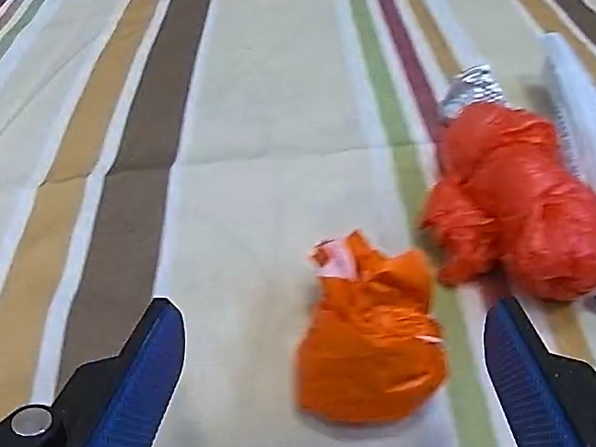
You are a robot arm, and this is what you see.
> If the image were rotated 180 degrees, which side of the orange crumpled wrapper would the white tube pack be on, right or left?
left
> In the horizontal range covered by the orange crumpled wrapper and the white tube pack, is the orange crumpled wrapper at the left or right end?
left
> Suppose we store range-from-camera for the white tube pack and the orange crumpled wrapper. Which gets the minimum of the two ranges, the orange crumpled wrapper or the white tube pack?
the orange crumpled wrapper
